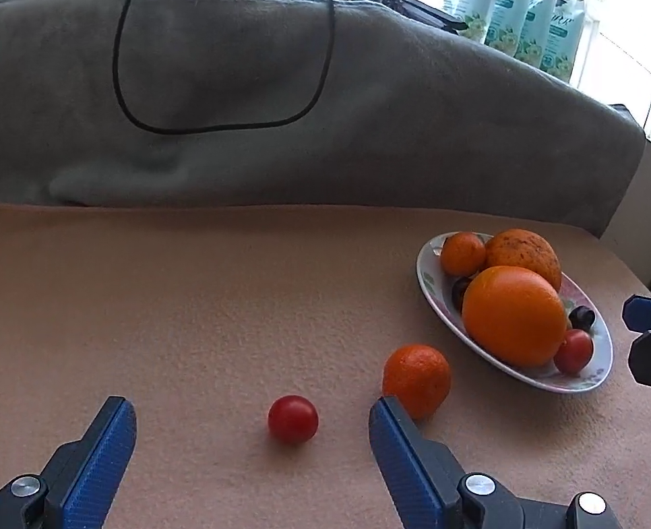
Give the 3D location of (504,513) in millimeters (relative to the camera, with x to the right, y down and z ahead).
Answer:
(38, 48, 67)

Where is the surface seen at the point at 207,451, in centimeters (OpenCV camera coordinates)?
(-5.4, 8.9, 17.7)

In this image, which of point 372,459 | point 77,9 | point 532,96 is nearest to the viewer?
point 372,459

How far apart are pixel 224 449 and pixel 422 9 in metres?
0.434

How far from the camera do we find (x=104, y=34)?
0.761 feet

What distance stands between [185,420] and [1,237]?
8.72 inches

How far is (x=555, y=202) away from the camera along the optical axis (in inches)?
18.54

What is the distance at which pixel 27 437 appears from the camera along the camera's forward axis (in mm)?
150

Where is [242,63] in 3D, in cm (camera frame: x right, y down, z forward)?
(-5.5, -14.8, 27.4)

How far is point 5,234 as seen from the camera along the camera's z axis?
25.6 cm

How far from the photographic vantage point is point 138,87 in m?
0.256

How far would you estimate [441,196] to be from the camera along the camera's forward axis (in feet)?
1.321

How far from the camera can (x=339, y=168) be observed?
0.333 meters

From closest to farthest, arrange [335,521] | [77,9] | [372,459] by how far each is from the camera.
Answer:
[335,521] → [372,459] → [77,9]

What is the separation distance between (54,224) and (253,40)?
0.213 metres

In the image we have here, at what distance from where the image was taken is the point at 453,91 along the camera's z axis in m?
0.331

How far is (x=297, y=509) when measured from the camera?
163 mm

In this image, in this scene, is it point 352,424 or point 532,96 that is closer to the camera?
point 352,424

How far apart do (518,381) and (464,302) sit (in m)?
0.070

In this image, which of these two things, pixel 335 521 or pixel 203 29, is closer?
pixel 335 521

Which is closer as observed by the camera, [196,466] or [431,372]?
[196,466]

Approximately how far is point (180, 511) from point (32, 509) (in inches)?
4.31

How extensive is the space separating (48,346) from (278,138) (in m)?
0.220
